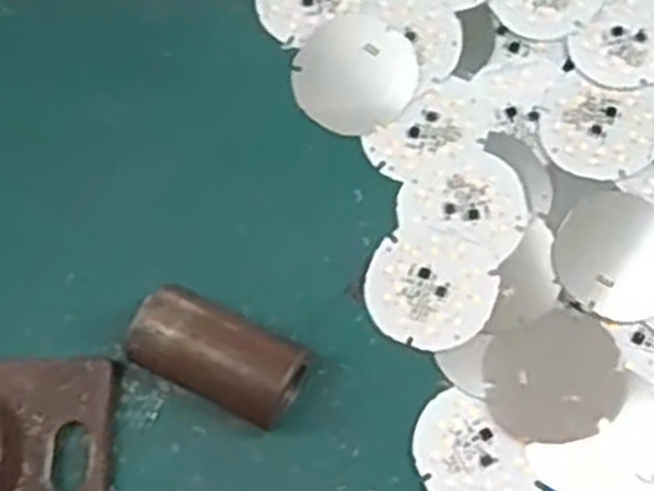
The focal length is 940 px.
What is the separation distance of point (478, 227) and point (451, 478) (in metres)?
0.117

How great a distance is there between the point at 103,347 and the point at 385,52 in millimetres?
196

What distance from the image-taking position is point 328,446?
0.419m

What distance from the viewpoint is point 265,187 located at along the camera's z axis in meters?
0.465

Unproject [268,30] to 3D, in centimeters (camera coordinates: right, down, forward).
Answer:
(-2.8, -10.9, 48.9)

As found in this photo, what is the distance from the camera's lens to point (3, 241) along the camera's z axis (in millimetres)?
467

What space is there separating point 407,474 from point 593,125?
0.190m

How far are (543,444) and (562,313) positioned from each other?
6.0cm

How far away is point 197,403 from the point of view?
430 mm

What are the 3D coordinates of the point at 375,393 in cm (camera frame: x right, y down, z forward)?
(2.3, 6.7, 42.4)

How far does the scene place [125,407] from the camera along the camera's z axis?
433 millimetres

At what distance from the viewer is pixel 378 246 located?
44.6 centimetres

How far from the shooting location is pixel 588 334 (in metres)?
0.415

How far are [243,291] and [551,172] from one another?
0.520 feet

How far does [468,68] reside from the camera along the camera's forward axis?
0.466 meters

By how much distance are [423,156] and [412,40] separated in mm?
62

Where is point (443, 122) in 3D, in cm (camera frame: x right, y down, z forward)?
(5.8, -6.0, 46.1)

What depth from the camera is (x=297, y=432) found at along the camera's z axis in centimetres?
42.2
